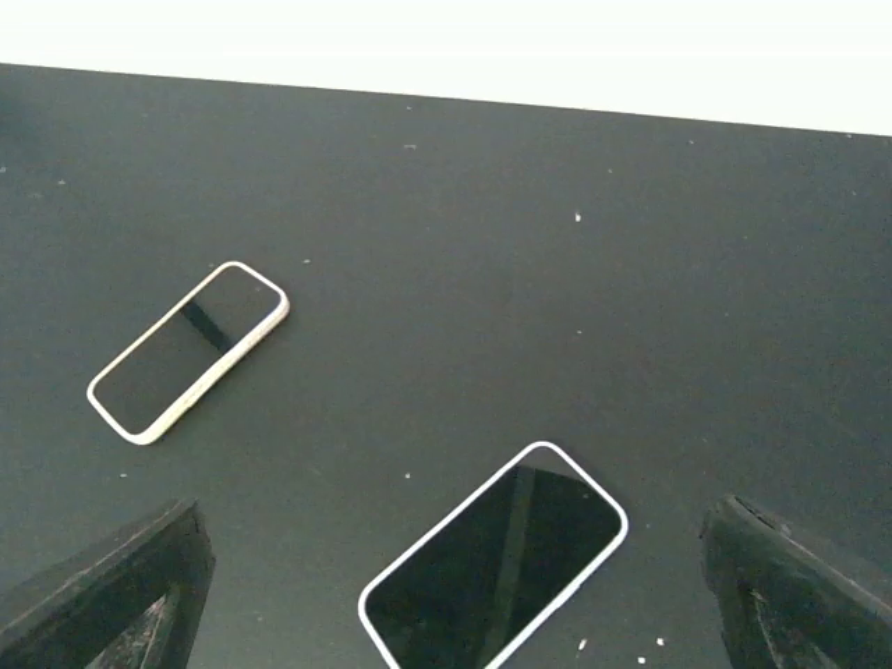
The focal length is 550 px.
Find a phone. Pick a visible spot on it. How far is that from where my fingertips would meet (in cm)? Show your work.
Where the fingertips would meet: at (456, 526), depth ≈ 9.6 cm
Phone: at (172, 365), depth ≈ 40.3 cm
Forward = object depth - fingertip depth = 40.3 - 9.6 = 30.7 cm
Right of the fingertips ≈ -20.2 cm
Down from the fingertips ≈ -1.1 cm
Distance = √(forward² + right² + down²) = √(30.7² + (-20.2)² + (-1.1)²) = 36.8 cm
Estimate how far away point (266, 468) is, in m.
0.36
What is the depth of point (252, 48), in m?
0.58
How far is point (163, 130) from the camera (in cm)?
58.3
